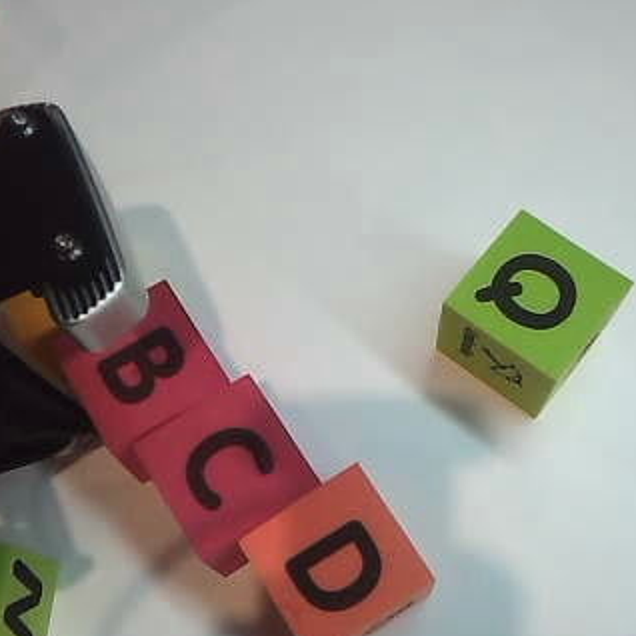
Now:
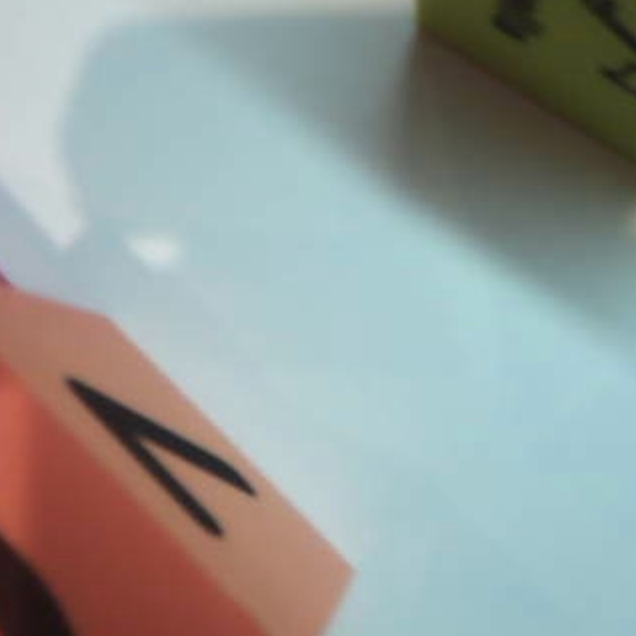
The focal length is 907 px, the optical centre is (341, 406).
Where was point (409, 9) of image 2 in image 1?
[433, 344]
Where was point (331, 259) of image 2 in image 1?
[402, 416]
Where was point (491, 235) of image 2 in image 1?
[455, 413]
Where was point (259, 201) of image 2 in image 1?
[379, 396]
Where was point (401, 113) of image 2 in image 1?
[428, 373]
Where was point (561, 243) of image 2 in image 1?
[478, 418]
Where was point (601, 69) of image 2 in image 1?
[488, 366]
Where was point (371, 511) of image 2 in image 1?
[410, 500]
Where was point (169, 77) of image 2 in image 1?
[353, 354]
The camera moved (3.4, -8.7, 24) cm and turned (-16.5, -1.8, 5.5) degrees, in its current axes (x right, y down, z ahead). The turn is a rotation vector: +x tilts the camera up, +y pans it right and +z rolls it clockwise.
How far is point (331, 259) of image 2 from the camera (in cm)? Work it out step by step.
In image 1: (402, 416)
Lens distortion: small
Corrected for the turn = (402, 416) rotated by (16.5, 1.8, -5.5) degrees = (422, 141)
Parallax in y = 141 - 259 = -118 px
Pixels from centre = 141 - 406 = -265 px
Depth = (focal length * move down - pixels from centre * move ahead) / parallax = (907 * (-8.7) - (-265) * 24) / (-118) = (-7890.9 - (-6360)) / (-118) = -1530.9 / (-118) = 13.0 cm
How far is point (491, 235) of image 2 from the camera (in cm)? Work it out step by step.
In image 1: (455, 413)
Lens distortion: small
Corrected for the turn = (455, 413) rotated by (16.5, 1.8, -5.5) degrees = (477, 132)
Parallax in y = 132 - 235 = -103 px
Pixels from centre = 132 - 406 = -274 px
Depth = (focal length * move down - pixels from centre * move ahead) / parallax = (907 * (-8.7) - (-274) * 24) / (-103) = (-7890.9 - (-6576)) / (-103) = -1314.9 / (-103) = 12.8 cm
